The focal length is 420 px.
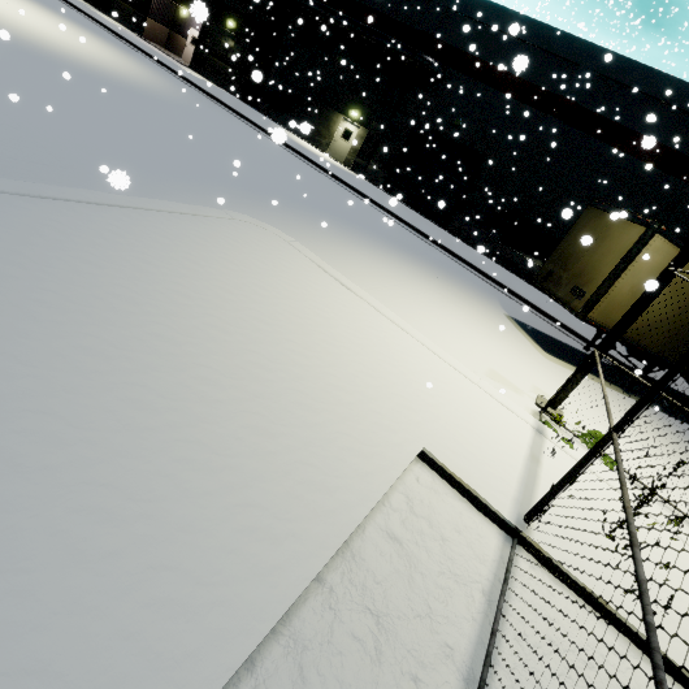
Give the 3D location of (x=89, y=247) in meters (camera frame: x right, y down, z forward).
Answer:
(-2.71, -1.04, 4.48)

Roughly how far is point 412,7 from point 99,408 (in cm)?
2866

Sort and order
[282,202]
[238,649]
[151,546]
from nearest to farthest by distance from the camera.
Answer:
1. [238,649]
2. [151,546]
3. [282,202]

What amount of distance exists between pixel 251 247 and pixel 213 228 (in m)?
0.65

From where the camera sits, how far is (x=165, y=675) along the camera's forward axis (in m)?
1.98

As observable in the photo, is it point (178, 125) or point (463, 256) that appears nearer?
point (178, 125)

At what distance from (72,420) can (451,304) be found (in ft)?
31.6

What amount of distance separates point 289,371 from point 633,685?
3.90 m

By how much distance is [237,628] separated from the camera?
2256 millimetres

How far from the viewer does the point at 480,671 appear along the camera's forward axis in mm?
2857

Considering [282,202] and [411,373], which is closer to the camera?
[411,373]

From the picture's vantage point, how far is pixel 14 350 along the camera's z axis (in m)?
3.00

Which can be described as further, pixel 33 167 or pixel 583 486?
pixel 33 167

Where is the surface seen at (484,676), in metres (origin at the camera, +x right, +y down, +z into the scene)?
(0.92, 2.16, 2.80)

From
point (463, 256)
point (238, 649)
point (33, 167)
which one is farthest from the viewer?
point (463, 256)

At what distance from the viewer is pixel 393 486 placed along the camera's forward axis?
12.8ft

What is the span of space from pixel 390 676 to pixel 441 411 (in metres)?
3.06

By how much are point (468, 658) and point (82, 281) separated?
4405 mm

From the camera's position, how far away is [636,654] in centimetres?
367

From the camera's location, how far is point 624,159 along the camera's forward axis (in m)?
19.3

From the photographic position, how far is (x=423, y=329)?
831cm

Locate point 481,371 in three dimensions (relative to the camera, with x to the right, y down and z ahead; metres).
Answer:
(2.66, 0.50, 7.99)

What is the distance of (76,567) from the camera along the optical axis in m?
2.15
